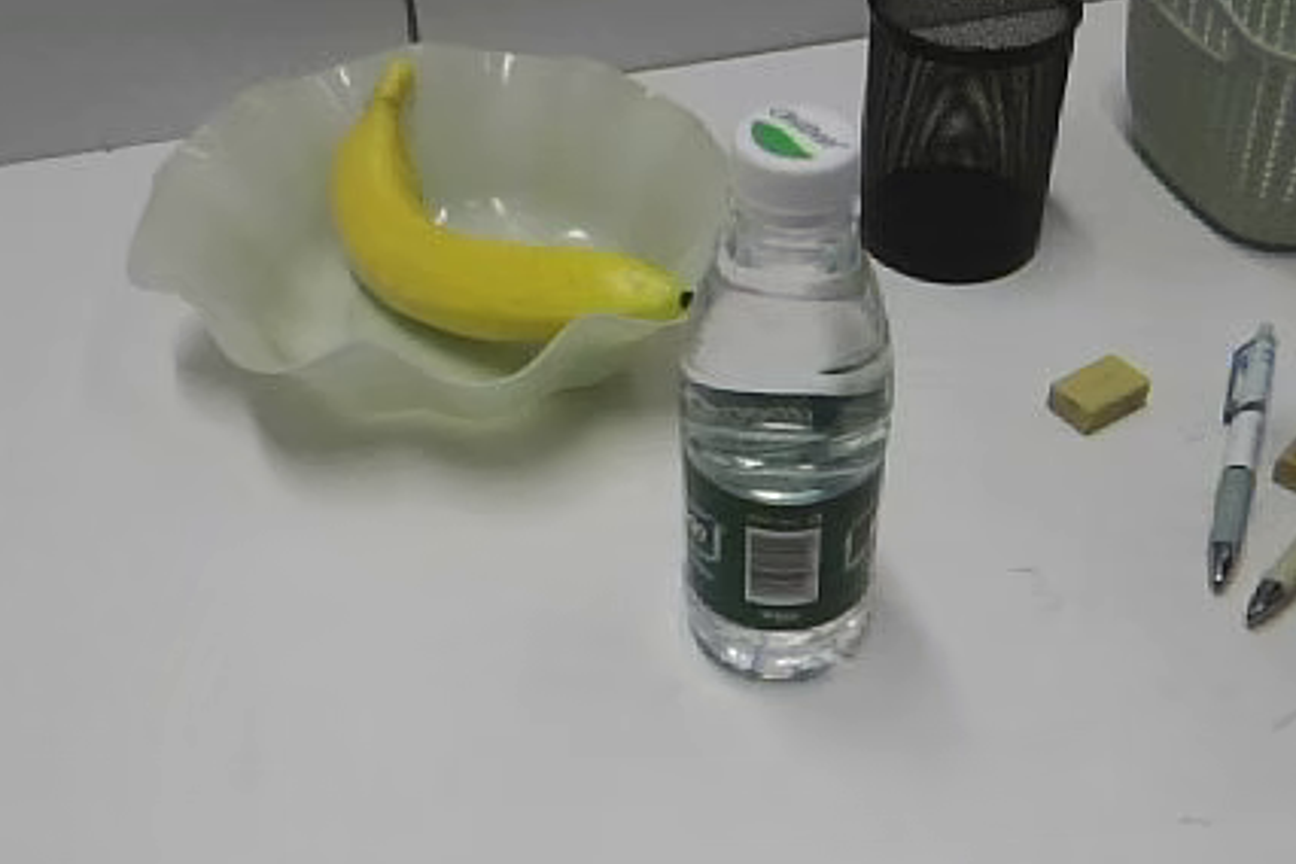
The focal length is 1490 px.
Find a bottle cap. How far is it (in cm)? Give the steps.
Location: (795, 150)
Edge pixels: (734, 159), (856, 159)
Span in pixels = 856 - 734 = 122 px
Actual span ≈ 2.8 cm
Depth = focal length · actual span / span in pixels = 1490 · 2.8 / 122 = 34.2 cm
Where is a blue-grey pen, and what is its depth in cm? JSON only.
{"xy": [1248, 393], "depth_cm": 55.3}
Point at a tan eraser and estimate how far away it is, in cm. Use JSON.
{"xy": [1099, 393], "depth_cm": 54.0}
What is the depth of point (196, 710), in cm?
43.6
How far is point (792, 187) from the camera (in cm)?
34.0
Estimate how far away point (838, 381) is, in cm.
37.3
